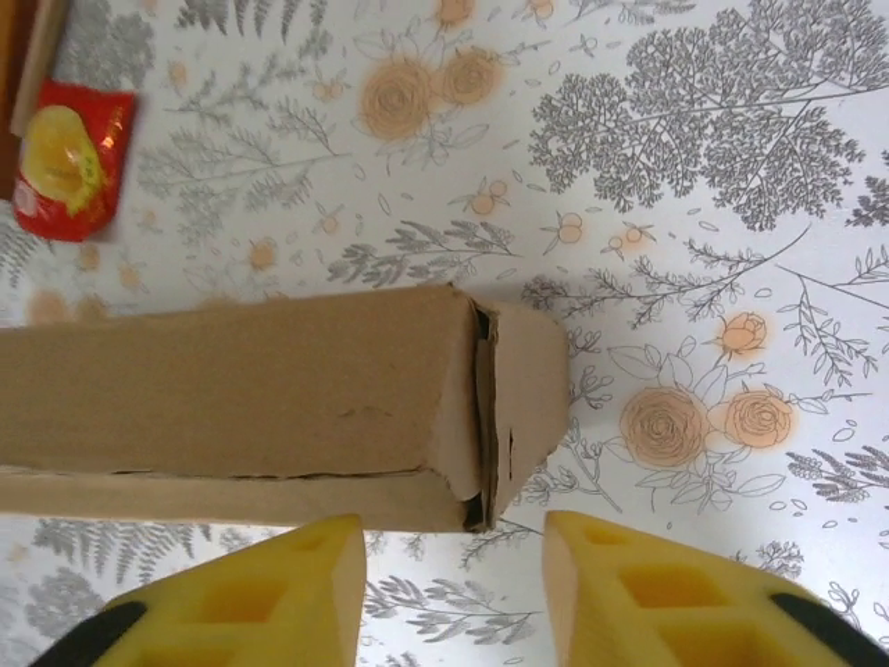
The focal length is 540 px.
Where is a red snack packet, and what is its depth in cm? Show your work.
Location: (75, 142)
Edges: (59, 239), (85, 88)
Span in the image = sqrt((85 - 59)**2 + (239 - 88)**2) = 153 px
Physical span ~ 10.1 cm
Depth = focal length * physical span / span in the image = 540 * 10.1 / 153 = 35.6 cm
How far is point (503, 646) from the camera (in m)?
0.284
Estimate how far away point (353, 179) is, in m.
0.305
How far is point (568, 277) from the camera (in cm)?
27.1
